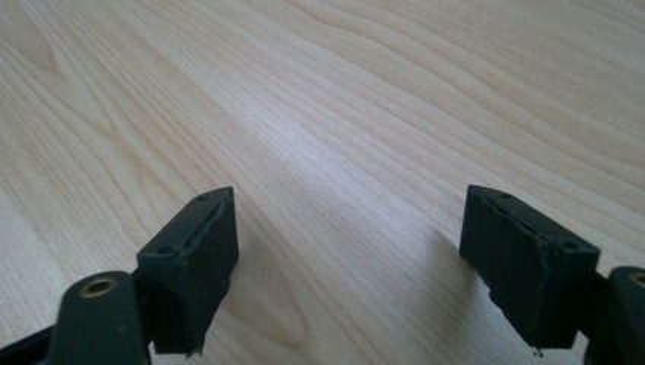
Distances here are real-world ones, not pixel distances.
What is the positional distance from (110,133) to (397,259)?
0.384ft

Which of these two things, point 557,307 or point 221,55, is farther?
point 221,55

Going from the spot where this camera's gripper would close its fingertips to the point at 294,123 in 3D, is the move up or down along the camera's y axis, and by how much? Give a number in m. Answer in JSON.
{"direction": "up", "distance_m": 0.030}

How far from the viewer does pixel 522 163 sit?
4.90 inches

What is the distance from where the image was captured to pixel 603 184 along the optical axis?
12.0 cm

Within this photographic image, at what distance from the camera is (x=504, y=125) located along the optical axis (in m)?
0.133

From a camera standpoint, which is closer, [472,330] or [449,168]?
[472,330]

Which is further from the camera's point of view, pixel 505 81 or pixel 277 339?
pixel 505 81

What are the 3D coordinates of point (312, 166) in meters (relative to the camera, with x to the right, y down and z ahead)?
(-0.003, -0.006, 0.122)

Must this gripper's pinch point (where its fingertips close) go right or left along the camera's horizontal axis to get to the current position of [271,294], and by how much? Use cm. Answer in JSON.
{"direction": "left", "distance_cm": 2.4}

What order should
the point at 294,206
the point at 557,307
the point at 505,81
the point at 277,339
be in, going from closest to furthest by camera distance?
1. the point at 557,307
2. the point at 277,339
3. the point at 294,206
4. the point at 505,81

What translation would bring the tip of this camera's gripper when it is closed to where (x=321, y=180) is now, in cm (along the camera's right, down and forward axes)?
(-0.9, -0.7, 0.7)

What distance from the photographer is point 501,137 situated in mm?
130

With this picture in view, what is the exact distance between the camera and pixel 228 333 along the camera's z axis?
0.307ft

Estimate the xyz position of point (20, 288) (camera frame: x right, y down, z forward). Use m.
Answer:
(-0.090, 0.032, 0.099)

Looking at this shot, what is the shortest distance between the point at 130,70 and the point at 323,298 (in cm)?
12.8

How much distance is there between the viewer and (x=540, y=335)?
0.063m

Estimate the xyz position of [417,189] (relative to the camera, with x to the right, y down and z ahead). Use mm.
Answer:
(34, 3, 118)

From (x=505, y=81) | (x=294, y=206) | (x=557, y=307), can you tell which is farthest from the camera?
(x=505, y=81)

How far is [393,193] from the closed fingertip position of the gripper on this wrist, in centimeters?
1.7

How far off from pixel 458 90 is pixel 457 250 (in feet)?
0.239

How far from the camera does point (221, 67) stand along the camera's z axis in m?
0.147

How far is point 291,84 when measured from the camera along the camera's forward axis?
14.2cm

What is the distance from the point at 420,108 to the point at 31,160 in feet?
0.493

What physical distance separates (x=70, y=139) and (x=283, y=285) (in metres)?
0.100

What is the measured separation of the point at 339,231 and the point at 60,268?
0.088 meters

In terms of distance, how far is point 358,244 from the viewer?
0.108 m
